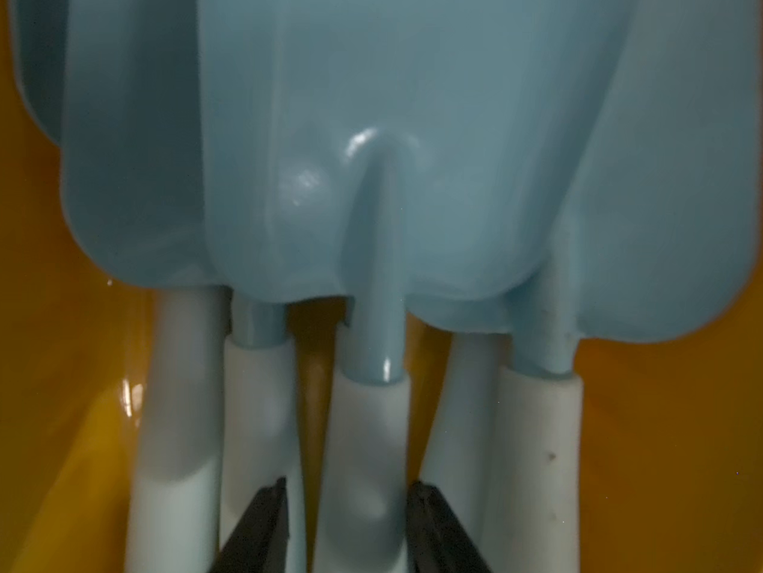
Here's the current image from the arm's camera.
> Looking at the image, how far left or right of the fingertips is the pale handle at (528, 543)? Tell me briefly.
Something like 41 millimeters right.
